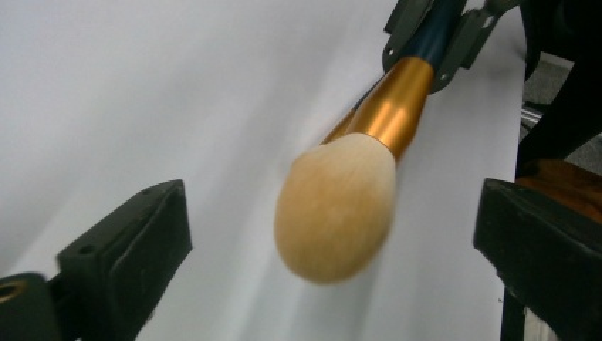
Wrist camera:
**How far away from the viewer does the spot at pixel 450,155 sit?
1. 0.543m
2. 0.256m**
2

**The spot at pixel 104,83 — depth?
1. 0.249m
2. 0.503m**
1

**Does the spot at pixel 208,262 fall at a range of less than 0.3m from the camera?
1. No
2. Yes**
2

**Given the spot at pixel 39,51 and the spot at pixel 293,316, return the one farther from the camera.
1. the spot at pixel 39,51
2. the spot at pixel 293,316**
1

**Is the distance from the camera to the spot at pixel 435,30 greater than the distance to the spot at pixel 318,114?
1. Yes
2. No**
2

**How far from the spot at pixel 208,262 is the spot at pixel 450,155?
1. 0.026m
2. 0.052m
3. 0.103m
4. 0.206m**
4

**Measure the straight-line distance from the spot at pixel 104,83 to the spot at pixel 318,114.
1. 0.177m
2. 0.088m**
1

